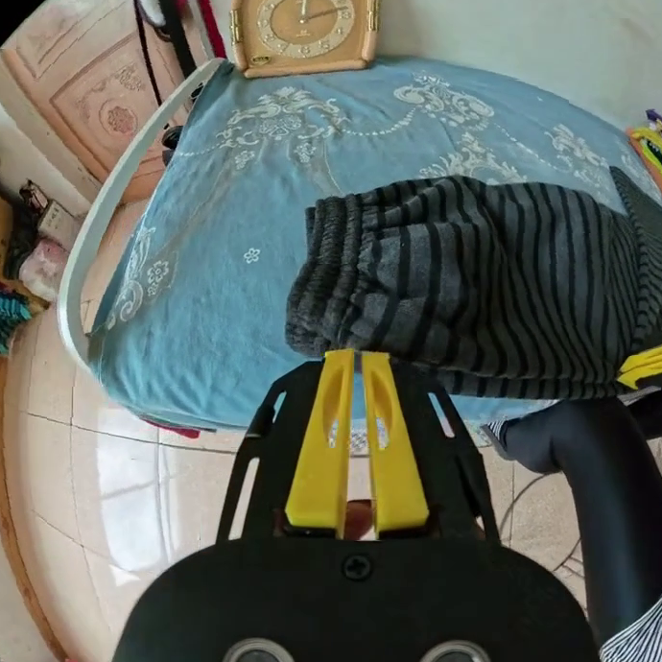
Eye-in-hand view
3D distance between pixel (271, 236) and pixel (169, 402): 25.5 centimeters.
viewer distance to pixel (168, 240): 37.6 centimeters.
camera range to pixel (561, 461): 28.0 centimeters.
